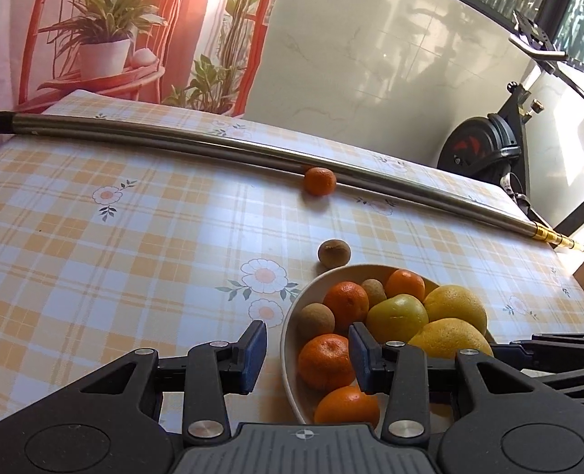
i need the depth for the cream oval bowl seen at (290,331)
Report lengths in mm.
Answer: 212
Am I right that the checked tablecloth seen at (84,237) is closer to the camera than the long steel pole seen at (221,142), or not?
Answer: Yes.
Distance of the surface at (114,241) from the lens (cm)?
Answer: 26.0
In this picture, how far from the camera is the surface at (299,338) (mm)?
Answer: 215
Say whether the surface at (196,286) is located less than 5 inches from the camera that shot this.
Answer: No.
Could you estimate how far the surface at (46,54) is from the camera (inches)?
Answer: 17.5
